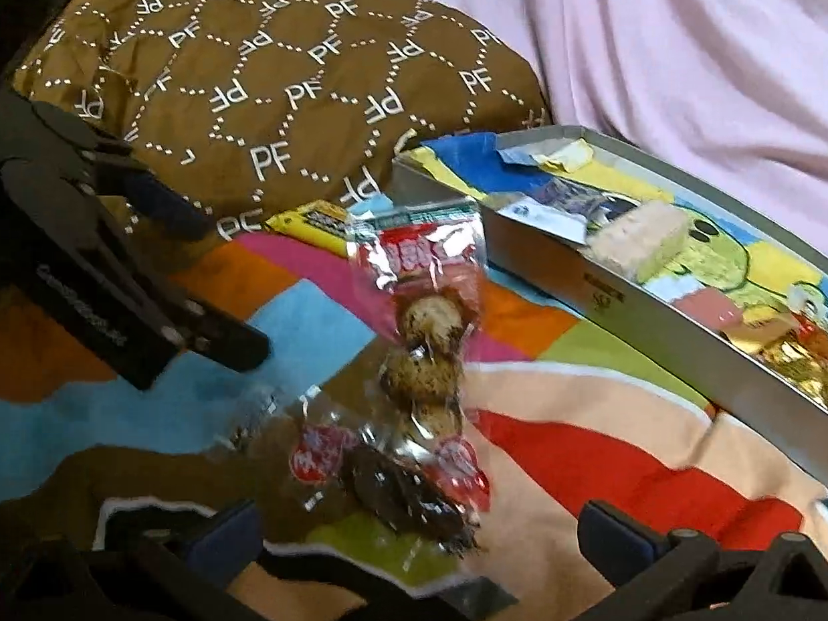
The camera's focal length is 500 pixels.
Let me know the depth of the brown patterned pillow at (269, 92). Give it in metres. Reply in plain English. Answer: Depth: 0.359 m.
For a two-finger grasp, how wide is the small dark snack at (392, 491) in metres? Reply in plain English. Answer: Maybe 0.025 m.
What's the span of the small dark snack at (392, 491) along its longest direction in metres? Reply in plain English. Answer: 0.064 m or so.
